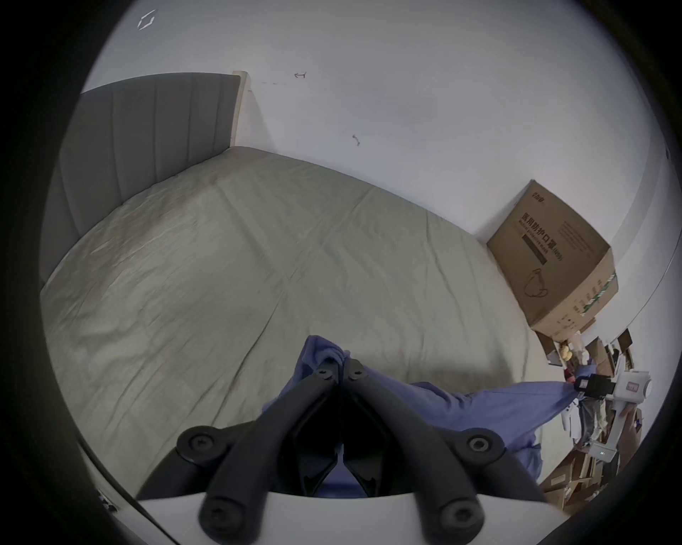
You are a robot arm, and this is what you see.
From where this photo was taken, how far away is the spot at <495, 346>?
Around 41.4 centimetres.
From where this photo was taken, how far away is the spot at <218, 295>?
Around 27.9 centimetres.
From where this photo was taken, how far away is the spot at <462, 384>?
Around 30.8 centimetres.
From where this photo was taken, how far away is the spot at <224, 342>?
Around 23.8 centimetres.
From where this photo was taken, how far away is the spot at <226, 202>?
Around 44.1 centimetres.
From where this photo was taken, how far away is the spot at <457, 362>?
Around 34.1 centimetres.
